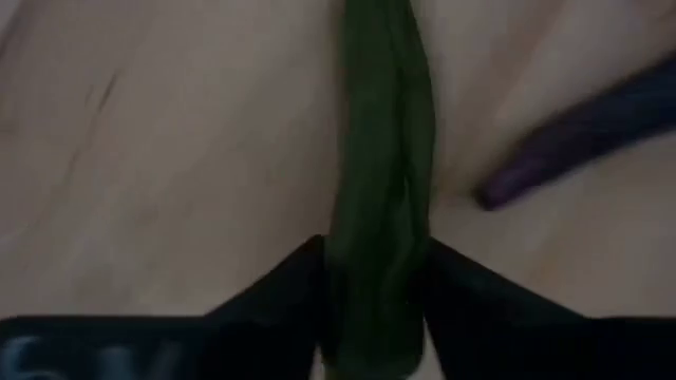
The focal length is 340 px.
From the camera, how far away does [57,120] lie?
106 mm

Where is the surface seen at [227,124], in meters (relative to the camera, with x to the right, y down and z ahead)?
(-0.037, -0.023, 0.112)

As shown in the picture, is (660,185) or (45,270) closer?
(45,270)

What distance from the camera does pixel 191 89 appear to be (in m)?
0.110

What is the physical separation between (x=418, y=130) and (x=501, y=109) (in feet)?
0.148

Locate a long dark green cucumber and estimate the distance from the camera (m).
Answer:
(381, 158), 0.094 m

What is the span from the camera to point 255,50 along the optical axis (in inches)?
4.37

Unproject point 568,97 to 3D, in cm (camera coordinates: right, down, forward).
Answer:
(8.6, -3.6, 12.7)

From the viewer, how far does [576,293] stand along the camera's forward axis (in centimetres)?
13.8

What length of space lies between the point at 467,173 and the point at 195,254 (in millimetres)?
100

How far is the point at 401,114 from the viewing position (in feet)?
0.319

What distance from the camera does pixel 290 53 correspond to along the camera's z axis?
11.3 cm

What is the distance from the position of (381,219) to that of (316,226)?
3.5cm

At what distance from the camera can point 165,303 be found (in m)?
0.117

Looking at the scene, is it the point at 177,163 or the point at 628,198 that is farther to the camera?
the point at 628,198

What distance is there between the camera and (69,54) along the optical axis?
0.104 meters

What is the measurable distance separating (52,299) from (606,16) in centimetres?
21.9
